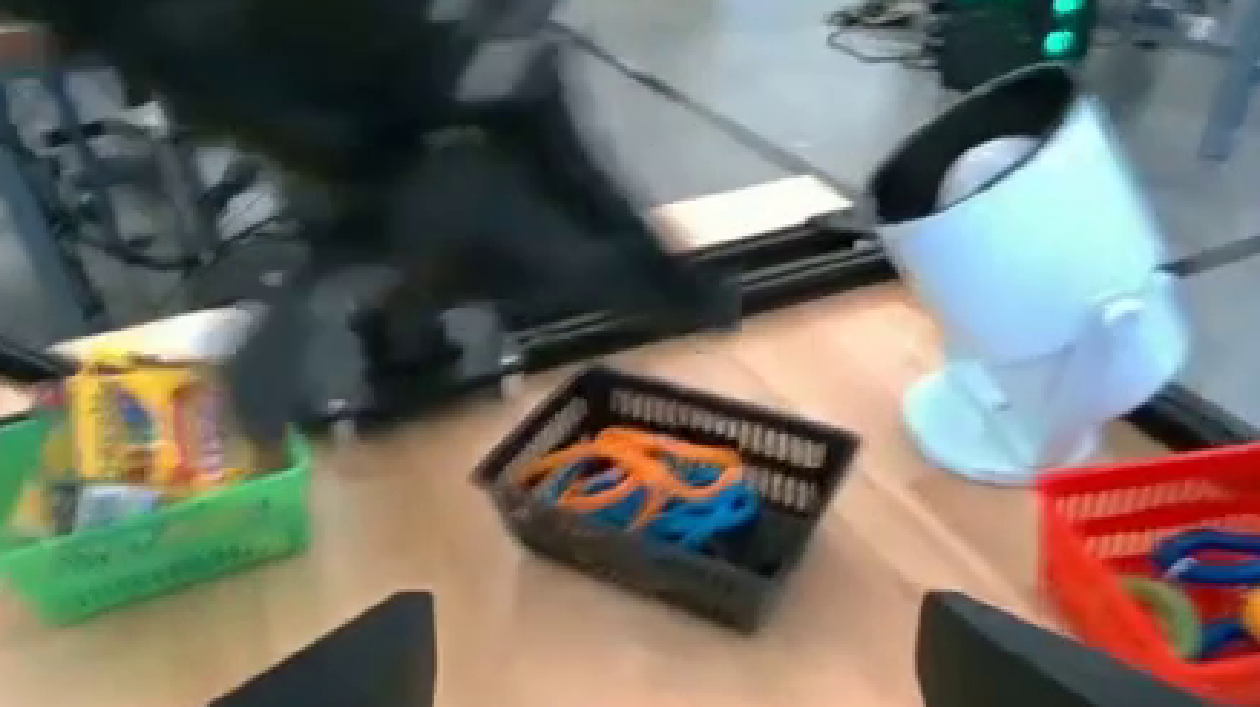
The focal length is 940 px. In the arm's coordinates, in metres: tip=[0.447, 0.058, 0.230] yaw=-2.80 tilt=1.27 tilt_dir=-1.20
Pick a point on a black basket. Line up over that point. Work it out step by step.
Black basket: pixel (674, 510)
Going straight down, the gripper lands: below the picture
Error right in the picture ≈ 0.007 m
Error up in the picture ≈ 0.252 m
Picture right, in the arm's axes = (cos(yaw), sin(yaw)) = (cos(-2.80), sin(-2.80)) = (-0.942, -0.335)
Picture up, in the arm's axes = (-sin(yaw), cos(yaw)) = (0.335, -0.942)
Move = error right · picture right + error up · picture up = 0.007 · (-0.942, -0.335) + 0.252 · (0.335, -0.942) = (0.078, -0.240) m
Goal = tip + move = (0.447, 0.058) + (0.078, -0.240) = (0.525, -0.182) m
Length of the move = √(0.078² + (-0.240)²) = 0.252 m
Lined up to begin with (within 0.02 m)? 0.252 ≥ 0.02, so no
